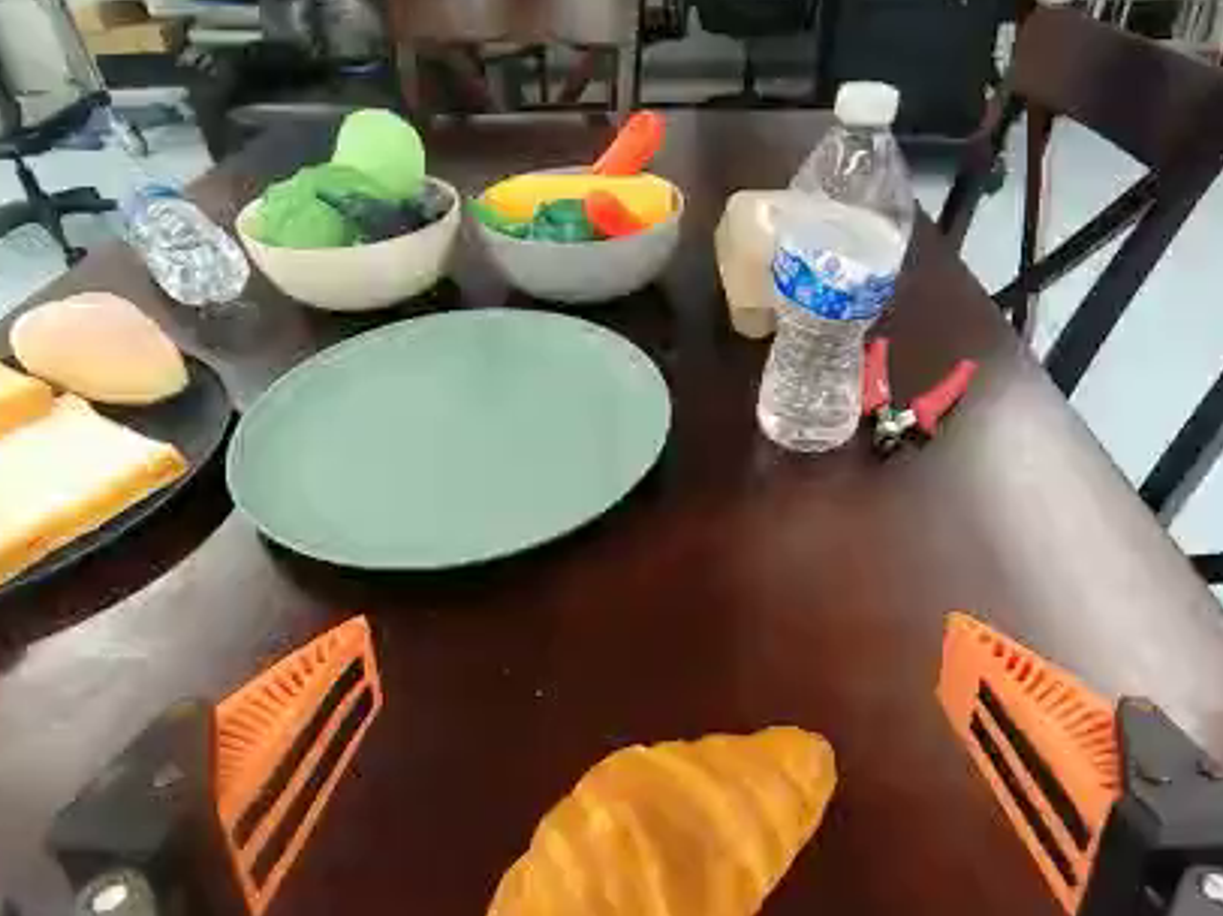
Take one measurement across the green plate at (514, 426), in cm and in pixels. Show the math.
Physical span ~ 24.5 cm
Endpoints: (231, 483), (668, 396)
Span in pixels = sqrt((668 - 231)**2 + (483 - 396)**2) = 446 px
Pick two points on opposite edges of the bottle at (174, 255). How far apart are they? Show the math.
Physical span ~ 5.8 cm
Endpoints: (154, 276), (209, 221)
Span in pixels = sqrt((209 - 154)**2 + (276 - 221)**2) = 78 px
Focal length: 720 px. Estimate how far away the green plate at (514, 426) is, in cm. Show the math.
Distance = focal length * physical span / span in pixels = 720 * 24.5 / 446 = 39.6 cm
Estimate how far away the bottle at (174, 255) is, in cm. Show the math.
Distance = focal length * physical span / span in pixels = 720 * 5.8 / 78 = 53.5 cm
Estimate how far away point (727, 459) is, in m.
0.420
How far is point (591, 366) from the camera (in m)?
0.477
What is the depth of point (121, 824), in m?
0.098
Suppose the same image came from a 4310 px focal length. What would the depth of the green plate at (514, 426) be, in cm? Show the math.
Distance = focal length * physical span / span in pixels = 4310 * 24.5 / 446 = 236.8 cm
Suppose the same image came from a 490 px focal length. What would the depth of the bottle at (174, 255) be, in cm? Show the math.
Distance = focal length * physical span / span in pixels = 490 * 5.8 / 78 = 36.4 cm
